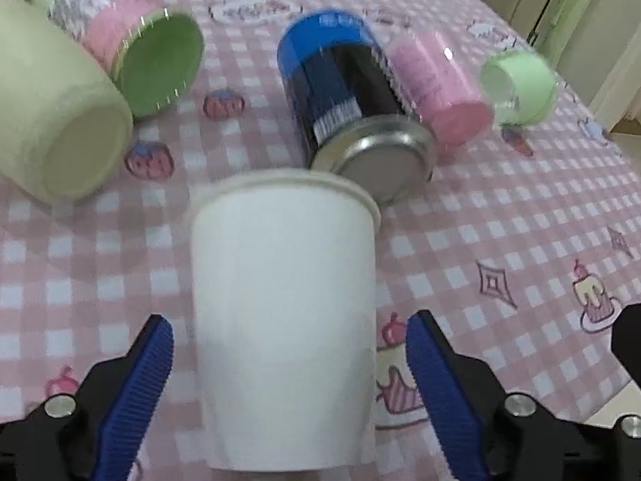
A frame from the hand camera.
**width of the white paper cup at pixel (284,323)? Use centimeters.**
6 cm

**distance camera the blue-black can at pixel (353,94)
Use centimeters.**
19 cm

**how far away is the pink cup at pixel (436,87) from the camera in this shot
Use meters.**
0.24 m

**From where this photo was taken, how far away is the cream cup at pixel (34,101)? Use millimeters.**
148 mm

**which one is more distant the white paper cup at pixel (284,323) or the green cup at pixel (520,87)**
the green cup

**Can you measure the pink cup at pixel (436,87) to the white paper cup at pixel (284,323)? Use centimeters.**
18 cm

